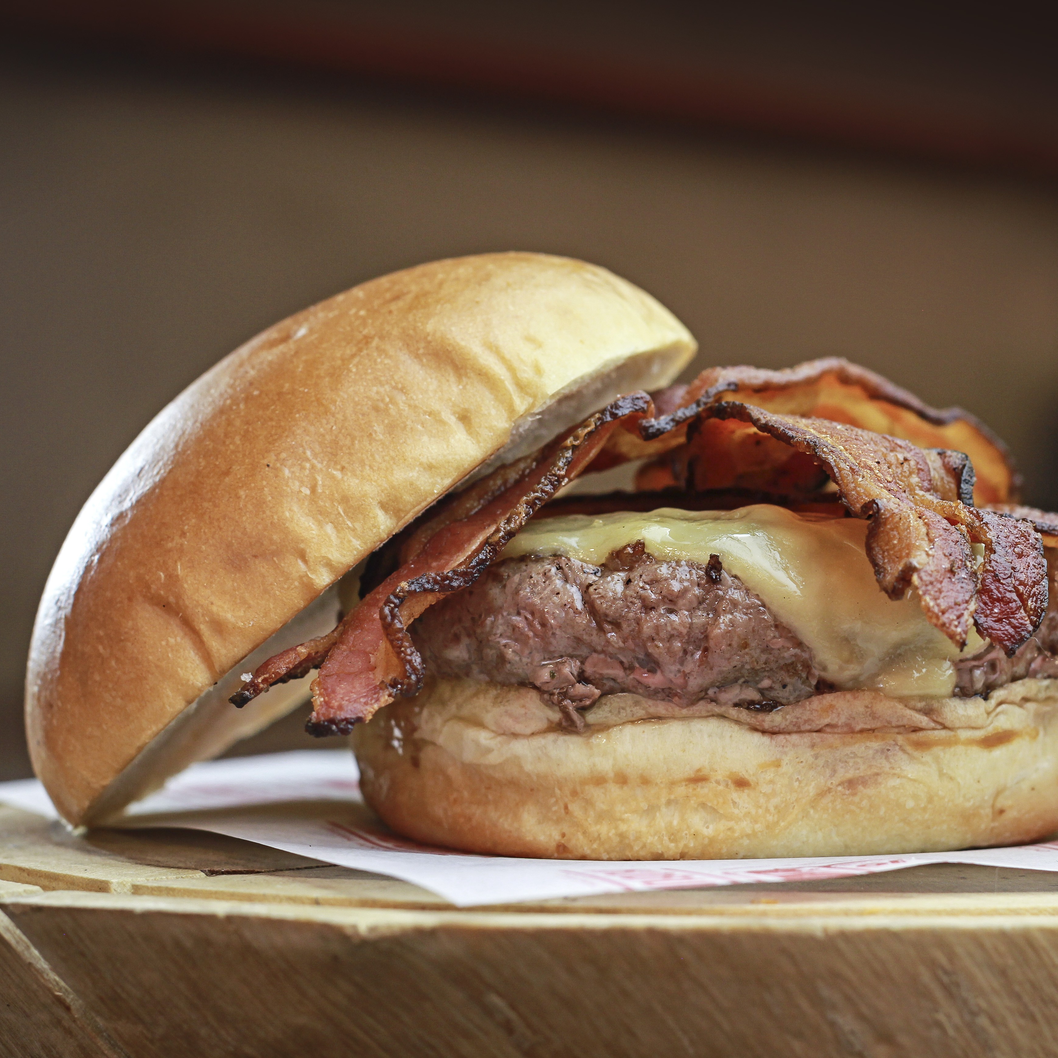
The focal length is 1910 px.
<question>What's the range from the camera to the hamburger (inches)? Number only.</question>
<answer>9.8</answer>
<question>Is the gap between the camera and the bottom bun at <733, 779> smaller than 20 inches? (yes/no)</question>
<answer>yes</answer>
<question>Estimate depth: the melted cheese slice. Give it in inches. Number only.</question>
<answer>9.7</answer>
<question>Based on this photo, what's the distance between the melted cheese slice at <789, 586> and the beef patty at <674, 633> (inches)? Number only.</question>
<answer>0.6</answer>
